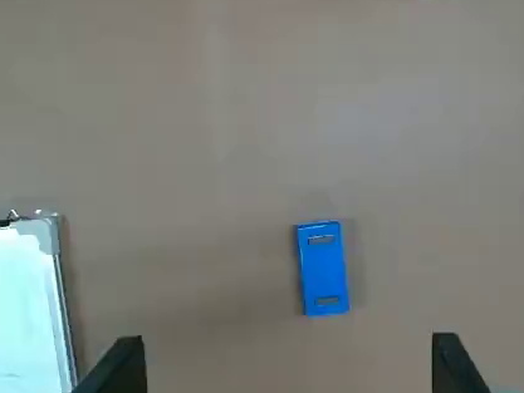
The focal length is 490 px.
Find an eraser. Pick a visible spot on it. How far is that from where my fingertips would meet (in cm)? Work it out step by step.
Where the fingertips would meet: at (292, 337), depth ≈ 15.6 cm
Eraser: at (322, 270), depth ≈ 57.1 cm
Forward = object depth − fingertip depth = 57.1 − 15.6 = 41.5 cm
Right of the fingertips ≈ 1.2 cm
Down from the fingertips ≈ 6.7 cm
Total distance = √(forward² + right² + down²) = √(41.5² + 1.2² + 6.7²) = 42.1 cm
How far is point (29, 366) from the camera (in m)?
0.586
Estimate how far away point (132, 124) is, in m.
0.601
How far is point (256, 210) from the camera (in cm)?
60.3
